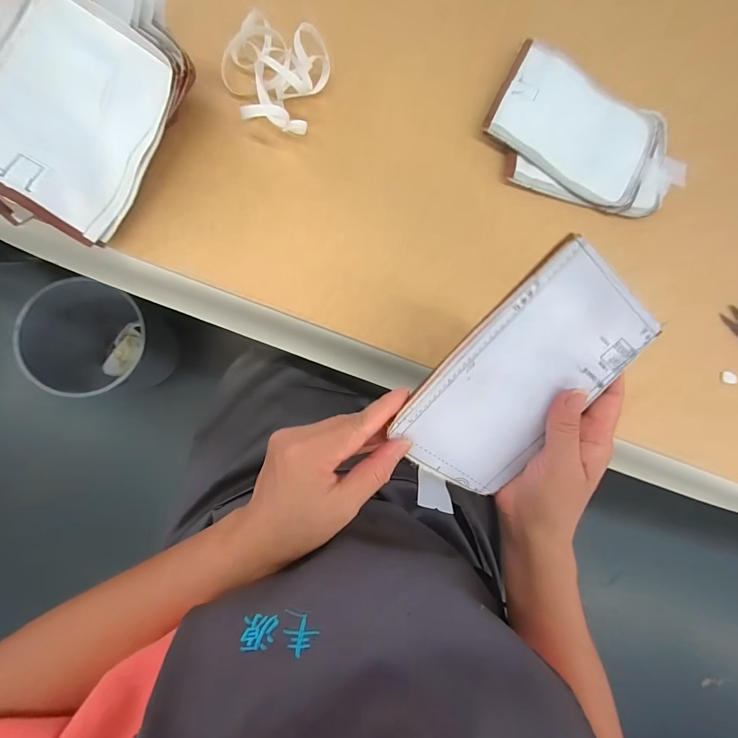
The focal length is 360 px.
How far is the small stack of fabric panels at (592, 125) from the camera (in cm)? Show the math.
Edge pixels: (501, 87), (681, 186)
True size ≈ 22.8 cm
Apparent size = sqrt((681 - 501)^2 + (186 - 87)^2) = 205 px
Depth = focal length * true size / apparent size = 360 * 22.8 / 205 = 40.0 cm
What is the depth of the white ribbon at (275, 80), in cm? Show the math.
Edge pixels: (307, 22), (274, 126)
True size ≈ 10.8 cm
Apparent size = sqrt((307 - 274)^2 + (126 - 22)^2) = 109 px
Depth = focal length * true size / apparent size = 360 * 10.8 / 109 = 35.7 cm
